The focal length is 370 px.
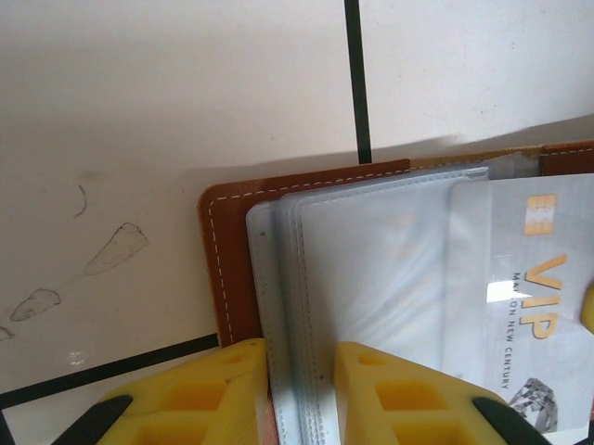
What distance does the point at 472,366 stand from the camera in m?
0.106

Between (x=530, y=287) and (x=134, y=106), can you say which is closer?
(x=134, y=106)

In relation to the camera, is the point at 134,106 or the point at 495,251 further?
the point at 495,251

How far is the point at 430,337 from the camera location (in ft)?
0.327

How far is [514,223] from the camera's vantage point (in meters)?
0.099

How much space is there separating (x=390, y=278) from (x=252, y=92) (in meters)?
0.056

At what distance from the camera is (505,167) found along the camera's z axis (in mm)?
101

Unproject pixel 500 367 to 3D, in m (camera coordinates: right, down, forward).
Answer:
(0.062, 0.043, 0.109)

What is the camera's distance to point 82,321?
8.5cm

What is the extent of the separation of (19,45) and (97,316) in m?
0.059

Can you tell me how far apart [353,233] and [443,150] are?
42 millimetres

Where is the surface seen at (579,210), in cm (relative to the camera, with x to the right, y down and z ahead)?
(7.9, -0.4, 10.1)

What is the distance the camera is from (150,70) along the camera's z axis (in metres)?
0.078

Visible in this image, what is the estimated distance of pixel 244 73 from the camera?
8.4 cm

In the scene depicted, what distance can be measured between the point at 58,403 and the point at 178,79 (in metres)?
0.082

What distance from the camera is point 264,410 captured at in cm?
8.8

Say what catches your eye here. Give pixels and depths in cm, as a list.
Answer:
- leather cover (231, 269): 8.7 cm
- whitish credit card (529, 279): 10.4 cm

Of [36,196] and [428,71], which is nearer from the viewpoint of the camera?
[36,196]
